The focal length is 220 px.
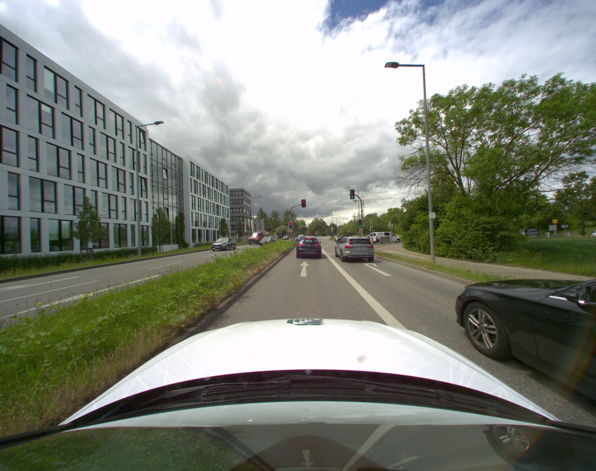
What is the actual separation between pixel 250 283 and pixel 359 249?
7209 millimetres

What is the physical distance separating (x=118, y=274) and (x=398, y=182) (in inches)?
768

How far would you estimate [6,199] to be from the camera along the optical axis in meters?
17.5

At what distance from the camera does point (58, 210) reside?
21296mm

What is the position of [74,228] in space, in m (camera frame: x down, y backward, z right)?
(-0.54, -22.65, -23.16)

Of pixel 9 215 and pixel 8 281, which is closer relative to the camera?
pixel 8 281

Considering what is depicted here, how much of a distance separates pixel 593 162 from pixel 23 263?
141 feet

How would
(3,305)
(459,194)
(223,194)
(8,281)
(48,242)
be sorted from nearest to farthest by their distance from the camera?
1. (3,305)
2. (8,281)
3. (459,194)
4. (48,242)
5. (223,194)

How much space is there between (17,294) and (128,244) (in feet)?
88.1

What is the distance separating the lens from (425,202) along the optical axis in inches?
860

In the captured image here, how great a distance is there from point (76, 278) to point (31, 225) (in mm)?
17222

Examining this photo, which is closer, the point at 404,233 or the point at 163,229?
the point at 404,233

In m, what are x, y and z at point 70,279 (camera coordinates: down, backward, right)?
(1.82, -9.15, -9.51)

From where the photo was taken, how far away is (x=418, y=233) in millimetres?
19443

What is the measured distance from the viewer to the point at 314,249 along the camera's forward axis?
1457cm

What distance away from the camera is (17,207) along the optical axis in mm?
18492

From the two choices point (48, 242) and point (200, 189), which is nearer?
point (48, 242)

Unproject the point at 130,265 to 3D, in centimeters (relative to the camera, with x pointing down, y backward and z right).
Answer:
(185, -1342, -1036)

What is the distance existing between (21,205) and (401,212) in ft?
114

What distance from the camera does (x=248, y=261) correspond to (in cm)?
855

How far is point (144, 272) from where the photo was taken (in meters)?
10.6

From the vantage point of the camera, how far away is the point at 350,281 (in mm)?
7558

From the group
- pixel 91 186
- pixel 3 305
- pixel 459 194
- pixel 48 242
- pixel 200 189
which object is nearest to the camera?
pixel 3 305
